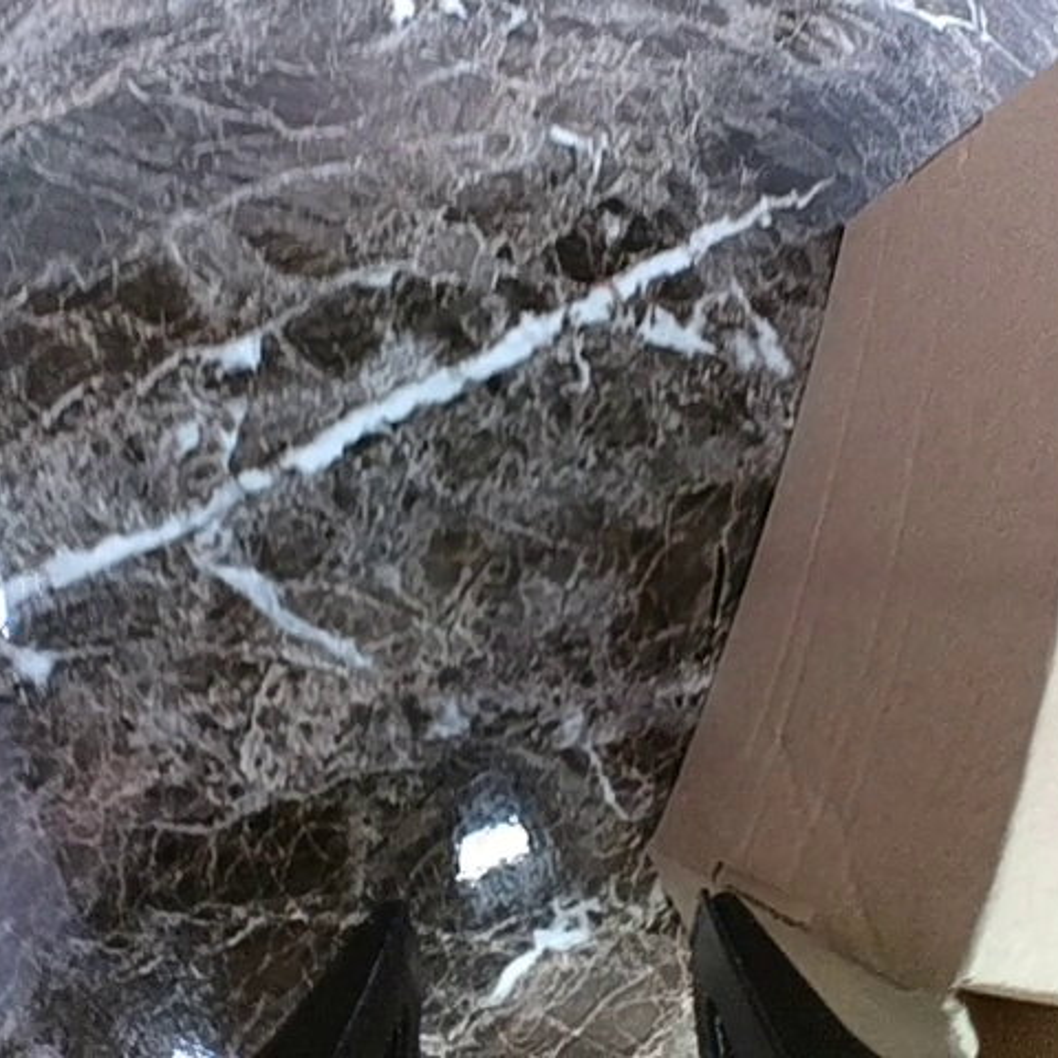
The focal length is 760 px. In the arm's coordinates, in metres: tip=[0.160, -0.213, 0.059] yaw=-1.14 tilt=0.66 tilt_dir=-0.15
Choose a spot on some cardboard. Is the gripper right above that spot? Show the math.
Cardboard: pixel (948, 770)
Where the gripper would land: (454, 837)
Offset right in the picture ≈ 0.046 m
Offset up in the picture ≈ 0.021 m
Picture right, in the arm's axes = (cos(yaw), sin(yaw)) = (cos(-1.14), sin(-1.14)) = (0.418, -0.909)
Picture up, in the arm's axes = (-sin(yaw), cos(yaw)) = (0.909, 0.418)
Move = offset right * picture right + offset up * picture up = 0.046 * (0.418, -0.909) + 0.021 * (0.909, 0.418) = (0.038, -0.033) m
Goal = tip + move = (0.160, -0.213) + (0.038, -0.033) = (0.198, -0.246) m
Length of the move = sqrt(0.038^2 + (-0.033)^2) = 0.050 m
Lined up (within 0.02 m)? 0.050 >= 0.02, so no
